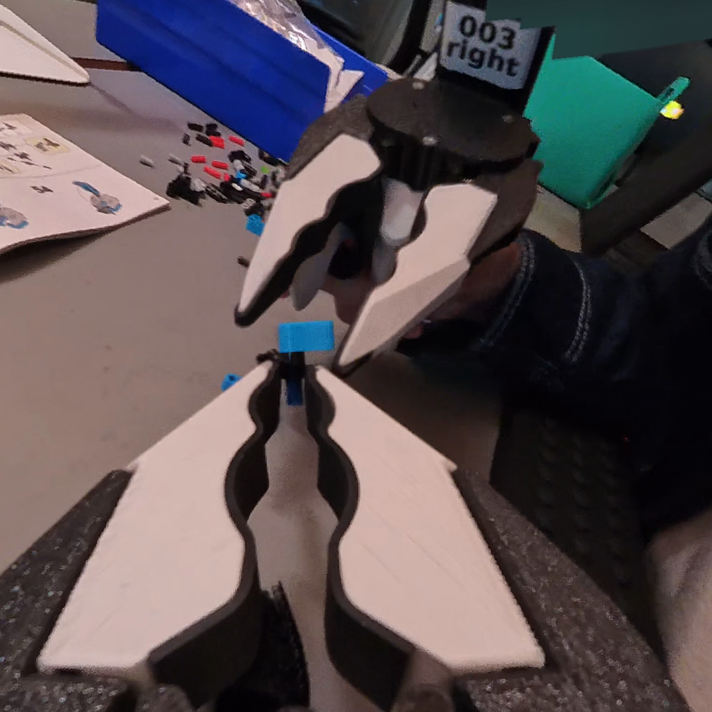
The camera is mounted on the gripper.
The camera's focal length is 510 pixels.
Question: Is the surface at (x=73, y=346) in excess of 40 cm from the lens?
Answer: No

